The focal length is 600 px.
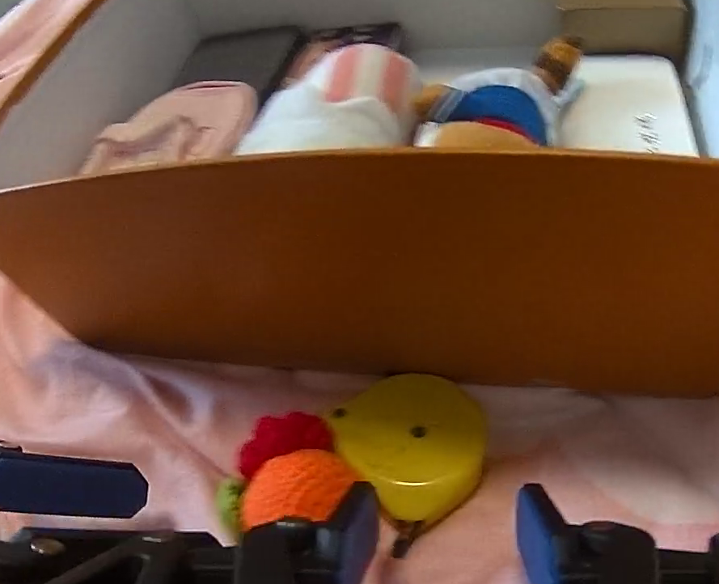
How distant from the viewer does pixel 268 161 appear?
14.2 centimetres

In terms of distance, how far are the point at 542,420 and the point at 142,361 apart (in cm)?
17.5

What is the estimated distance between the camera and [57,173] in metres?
0.269

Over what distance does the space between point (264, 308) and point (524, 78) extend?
140mm

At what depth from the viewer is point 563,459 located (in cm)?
19.7

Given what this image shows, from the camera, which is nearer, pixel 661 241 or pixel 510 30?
pixel 661 241

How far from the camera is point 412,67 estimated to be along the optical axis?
23.7 centimetres

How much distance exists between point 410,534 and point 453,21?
273 mm

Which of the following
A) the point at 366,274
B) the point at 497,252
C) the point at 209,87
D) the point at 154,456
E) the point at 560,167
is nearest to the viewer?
the point at 560,167

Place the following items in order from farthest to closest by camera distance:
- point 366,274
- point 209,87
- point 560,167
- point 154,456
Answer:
1. point 209,87
2. point 154,456
3. point 366,274
4. point 560,167

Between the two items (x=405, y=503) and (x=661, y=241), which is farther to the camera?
(x=405, y=503)

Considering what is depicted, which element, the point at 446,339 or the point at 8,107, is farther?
the point at 8,107

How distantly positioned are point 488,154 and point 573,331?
0.248 ft

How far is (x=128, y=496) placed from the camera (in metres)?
0.181

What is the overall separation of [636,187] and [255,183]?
90mm

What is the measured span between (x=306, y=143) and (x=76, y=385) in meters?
0.150

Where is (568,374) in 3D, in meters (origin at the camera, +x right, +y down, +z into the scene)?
(0.072, 0.028, 0.198)

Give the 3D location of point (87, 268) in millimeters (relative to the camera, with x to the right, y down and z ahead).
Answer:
(-101, -11, 209)

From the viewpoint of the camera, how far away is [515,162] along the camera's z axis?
4.87 inches

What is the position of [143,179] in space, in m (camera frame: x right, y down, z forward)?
(-0.059, -0.031, 0.158)

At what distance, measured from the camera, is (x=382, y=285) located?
0.582 feet

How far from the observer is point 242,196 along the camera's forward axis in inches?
6.13

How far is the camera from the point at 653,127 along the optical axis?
0.228 meters
